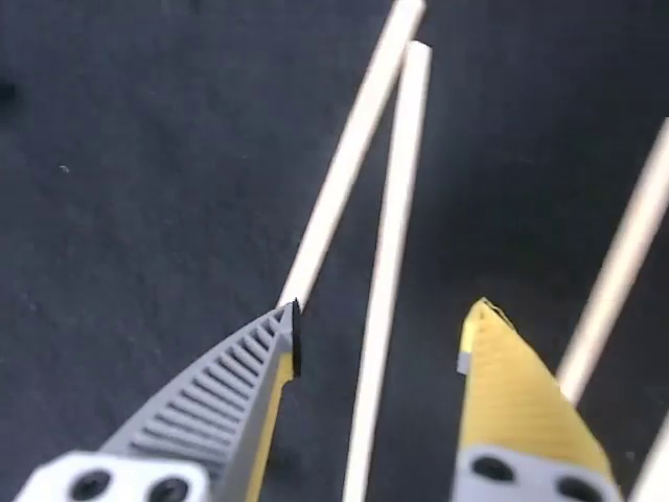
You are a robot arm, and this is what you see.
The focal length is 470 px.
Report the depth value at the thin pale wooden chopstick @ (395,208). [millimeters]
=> Around 151mm
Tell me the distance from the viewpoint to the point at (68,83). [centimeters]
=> Around 16.2cm
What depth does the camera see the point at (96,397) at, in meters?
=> Around 0.174m
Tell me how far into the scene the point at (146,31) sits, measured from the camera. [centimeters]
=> Around 15.6cm
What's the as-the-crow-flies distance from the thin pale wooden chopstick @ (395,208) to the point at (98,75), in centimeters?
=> Around 10.9cm
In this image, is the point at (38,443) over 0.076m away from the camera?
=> Yes
